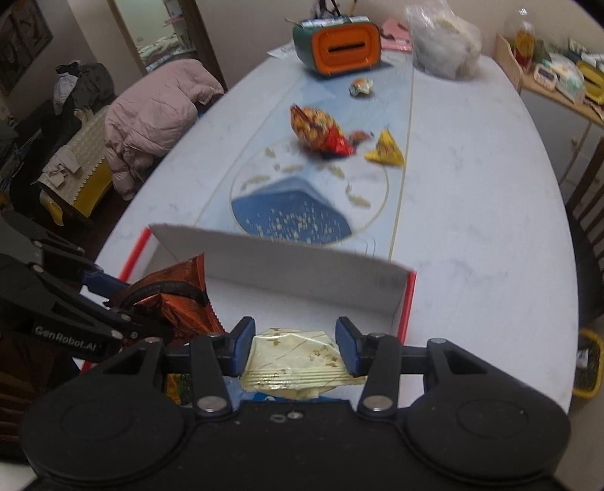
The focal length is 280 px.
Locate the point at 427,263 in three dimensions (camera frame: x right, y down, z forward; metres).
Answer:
(0.162, 0.008, 0.320)

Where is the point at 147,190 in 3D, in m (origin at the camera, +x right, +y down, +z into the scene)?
(-0.298, -0.133, 0.495)

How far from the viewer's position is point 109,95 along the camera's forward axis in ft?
4.592

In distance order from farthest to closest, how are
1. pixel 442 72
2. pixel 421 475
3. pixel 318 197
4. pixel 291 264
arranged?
pixel 442 72
pixel 318 197
pixel 291 264
pixel 421 475

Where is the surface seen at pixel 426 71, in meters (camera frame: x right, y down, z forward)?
(0.345, -0.492, 0.569)

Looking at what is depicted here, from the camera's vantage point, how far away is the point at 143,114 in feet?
2.906

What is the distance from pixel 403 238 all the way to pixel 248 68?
1250 millimetres

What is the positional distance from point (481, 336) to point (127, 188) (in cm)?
136.0

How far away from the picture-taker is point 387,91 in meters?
0.534

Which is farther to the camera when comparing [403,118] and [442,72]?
[442,72]

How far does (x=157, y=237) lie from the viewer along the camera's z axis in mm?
299

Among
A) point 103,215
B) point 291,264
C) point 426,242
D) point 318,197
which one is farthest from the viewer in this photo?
point 103,215

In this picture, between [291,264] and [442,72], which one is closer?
[291,264]

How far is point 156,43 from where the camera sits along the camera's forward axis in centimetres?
280.6

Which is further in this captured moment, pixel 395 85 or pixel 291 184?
pixel 395 85

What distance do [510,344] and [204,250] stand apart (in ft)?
1.211

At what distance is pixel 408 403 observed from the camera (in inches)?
9.54

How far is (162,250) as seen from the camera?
12.25 inches

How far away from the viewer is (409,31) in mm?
515

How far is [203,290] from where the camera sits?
19.6 centimetres

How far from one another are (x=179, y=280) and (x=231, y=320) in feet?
0.487

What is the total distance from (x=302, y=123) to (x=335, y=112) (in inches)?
5.87

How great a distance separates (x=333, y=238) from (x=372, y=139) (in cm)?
22.3
